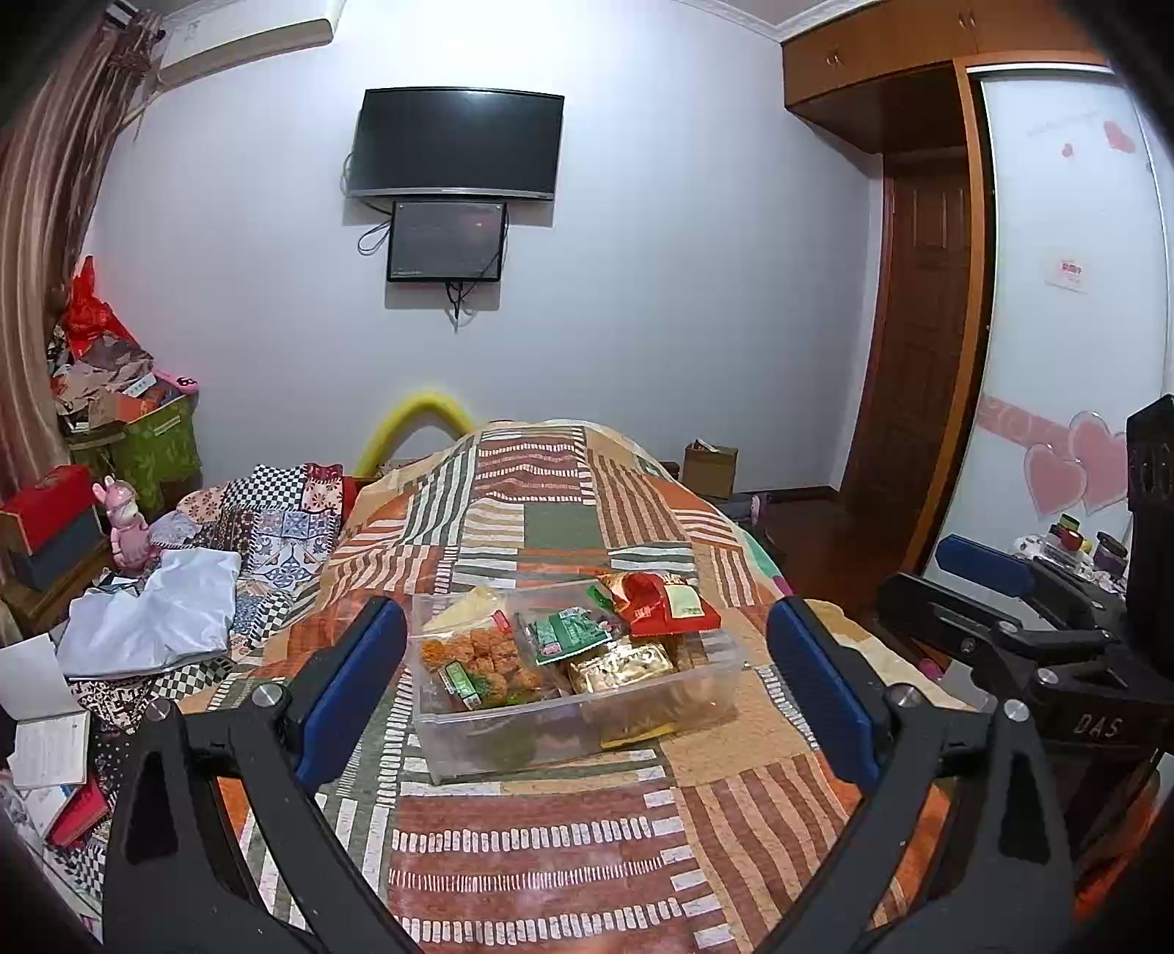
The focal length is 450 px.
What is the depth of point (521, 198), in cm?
134.0
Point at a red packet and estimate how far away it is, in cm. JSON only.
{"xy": [661, 605], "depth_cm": 33.9}
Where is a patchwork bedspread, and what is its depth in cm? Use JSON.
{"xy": [558, 845], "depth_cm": 21.3}
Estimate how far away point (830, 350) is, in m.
2.001
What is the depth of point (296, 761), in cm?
5.5
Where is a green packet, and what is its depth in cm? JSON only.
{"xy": [569, 635], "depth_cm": 32.3}
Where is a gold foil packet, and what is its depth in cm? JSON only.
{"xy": [624, 668], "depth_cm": 31.1}
